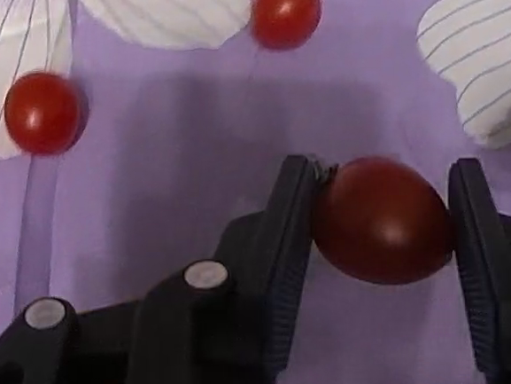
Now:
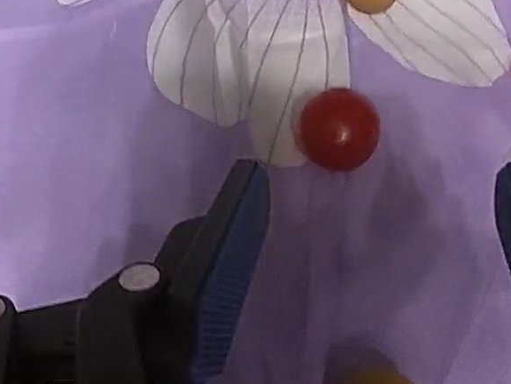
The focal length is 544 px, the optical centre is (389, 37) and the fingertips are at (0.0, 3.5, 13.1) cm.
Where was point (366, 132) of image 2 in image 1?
[67, 113]
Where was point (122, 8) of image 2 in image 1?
out of view
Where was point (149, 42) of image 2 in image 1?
out of view
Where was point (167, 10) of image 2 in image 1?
out of view
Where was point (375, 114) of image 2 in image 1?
[80, 93]
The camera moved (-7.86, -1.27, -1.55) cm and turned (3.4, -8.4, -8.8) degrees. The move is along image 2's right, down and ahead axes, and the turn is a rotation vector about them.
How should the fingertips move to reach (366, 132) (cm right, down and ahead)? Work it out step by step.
Match in image 1: (67, 113)
Lens distortion: too large to triangulate
Depth by eye ≈ 17.6 cm
Right of the camera = (x − centre x) × depth ÷ focal length = (366 − 389) × 17.6 ÷ 544 = -0.7 cm
Down from the camera = (y − centre y) × depth ÷ focal length = (132 − 37) × 17.6 ÷ 544 = 3.1 cm
From the fingertips = (right, down, depth) − fingertips = (-0.7, 3.1, 17.6) − (0.0, 3.5, 13.1) = (-0.7, -0.4, 4.5) cm
Would closing now pinch that exact spot? no
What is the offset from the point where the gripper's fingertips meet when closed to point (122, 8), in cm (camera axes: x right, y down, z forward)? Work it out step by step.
Match in image 1: out of view, so can't triangulate
Depth by eye ≈ 17.6 cm
Right of the camera ≈ -9.4 cm
Down from the camera ≈ -1.0 cm
From the fingertips = (right, down, depth) − fingertips = (-9.4, -1.0, 17.6) − (0.0, 3.5, 13.1) = (-9.4, -4.5, 4.5) cm
Would closing now pinch that exact spot? no
